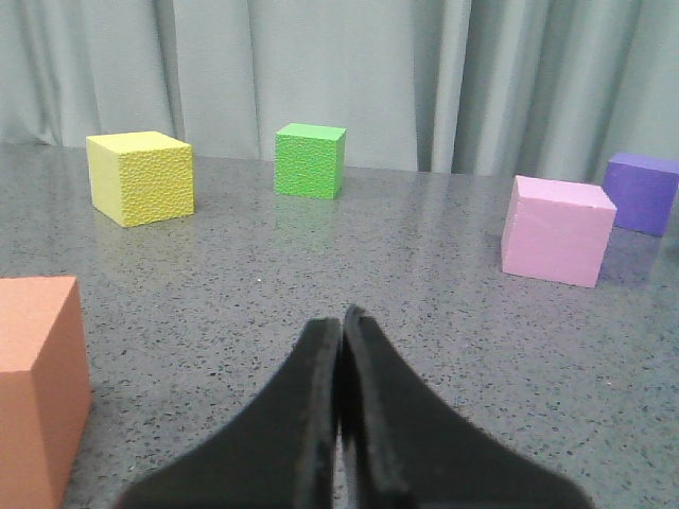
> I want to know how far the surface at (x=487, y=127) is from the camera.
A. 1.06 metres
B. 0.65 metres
B
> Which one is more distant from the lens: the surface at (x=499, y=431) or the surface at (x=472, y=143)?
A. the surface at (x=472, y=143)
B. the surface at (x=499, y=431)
A
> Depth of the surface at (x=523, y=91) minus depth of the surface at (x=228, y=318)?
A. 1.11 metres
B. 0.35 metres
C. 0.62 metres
B
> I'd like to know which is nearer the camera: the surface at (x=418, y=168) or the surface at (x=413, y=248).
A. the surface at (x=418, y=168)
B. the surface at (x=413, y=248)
B
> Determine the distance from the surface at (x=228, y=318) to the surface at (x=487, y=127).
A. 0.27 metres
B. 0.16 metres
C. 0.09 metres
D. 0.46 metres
D
